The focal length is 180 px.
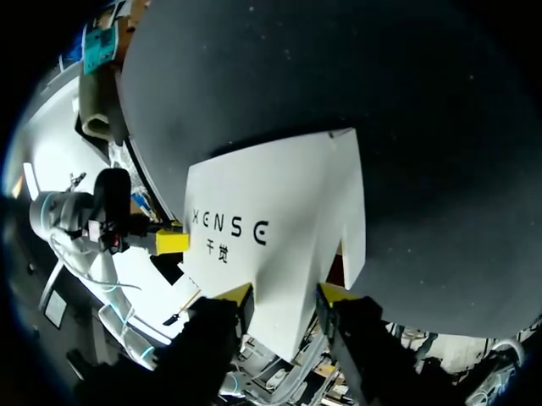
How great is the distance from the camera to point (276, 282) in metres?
0.109

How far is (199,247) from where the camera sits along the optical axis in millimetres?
179

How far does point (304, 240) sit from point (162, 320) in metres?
4.025

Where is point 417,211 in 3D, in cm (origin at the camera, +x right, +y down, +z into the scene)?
(10.6, -0.3, 11.1)

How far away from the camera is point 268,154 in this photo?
0.116 m

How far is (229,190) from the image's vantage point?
14.4 cm

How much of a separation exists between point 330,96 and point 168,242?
0.213m

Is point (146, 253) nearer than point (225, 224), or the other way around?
point (225, 224)

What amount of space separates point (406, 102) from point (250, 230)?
138 millimetres

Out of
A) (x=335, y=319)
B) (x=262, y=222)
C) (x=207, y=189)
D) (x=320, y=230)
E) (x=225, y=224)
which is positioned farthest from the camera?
(x=207, y=189)

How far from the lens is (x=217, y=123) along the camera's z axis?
18.0 centimetres

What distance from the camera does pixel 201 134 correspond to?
0.688ft

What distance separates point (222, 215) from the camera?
0.149 m

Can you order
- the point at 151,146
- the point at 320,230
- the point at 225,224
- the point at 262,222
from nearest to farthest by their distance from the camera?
1. the point at 320,230
2. the point at 262,222
3. the point at 225,224
4. the point at 151,146

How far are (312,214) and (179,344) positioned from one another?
90 millimetres

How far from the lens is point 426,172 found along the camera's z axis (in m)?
0.090

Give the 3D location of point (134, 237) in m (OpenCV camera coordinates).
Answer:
(-0.178, 0.026, 0.157)

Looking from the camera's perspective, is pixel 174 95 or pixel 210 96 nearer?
pixel 210 96

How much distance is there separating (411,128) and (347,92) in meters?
0.048

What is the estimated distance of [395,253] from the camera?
5.76 inches

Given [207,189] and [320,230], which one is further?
[207,189]

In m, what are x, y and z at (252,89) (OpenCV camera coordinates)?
(-0.026, -0.113, 0.127)

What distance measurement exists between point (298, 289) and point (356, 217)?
69 mm
